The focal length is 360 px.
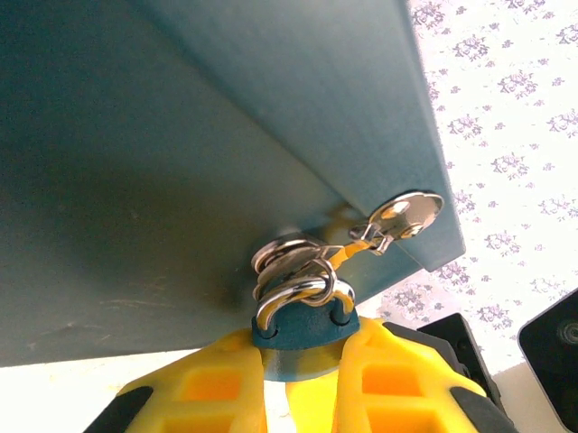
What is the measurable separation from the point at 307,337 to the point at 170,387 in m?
0.03

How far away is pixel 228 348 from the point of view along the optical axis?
0.08 meters

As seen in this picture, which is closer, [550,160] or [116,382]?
[116,382]

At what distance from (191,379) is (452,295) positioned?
23.17 inches

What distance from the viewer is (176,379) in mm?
65

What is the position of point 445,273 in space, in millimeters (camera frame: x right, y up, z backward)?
(249, -93, -578)

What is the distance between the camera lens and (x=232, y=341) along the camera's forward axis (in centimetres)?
8.1

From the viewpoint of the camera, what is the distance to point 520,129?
50.9 centimetres

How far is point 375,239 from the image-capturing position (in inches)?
2.62

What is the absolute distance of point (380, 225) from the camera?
0.212 feet

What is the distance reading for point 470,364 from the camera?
15.4cm

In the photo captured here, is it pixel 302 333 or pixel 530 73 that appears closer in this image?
pixel 302 333

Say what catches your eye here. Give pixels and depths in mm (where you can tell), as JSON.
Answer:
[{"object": "silver hasp", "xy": [406, 216]}, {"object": "padlock", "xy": [302, 327], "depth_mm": 80}, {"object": "shackle", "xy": [294, 290], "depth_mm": 69}]

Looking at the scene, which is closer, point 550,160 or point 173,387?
point 173,387

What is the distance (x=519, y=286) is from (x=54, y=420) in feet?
1.92

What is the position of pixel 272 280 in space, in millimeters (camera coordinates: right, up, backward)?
(-4, -13, -71)

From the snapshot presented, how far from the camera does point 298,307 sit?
0.274 ft
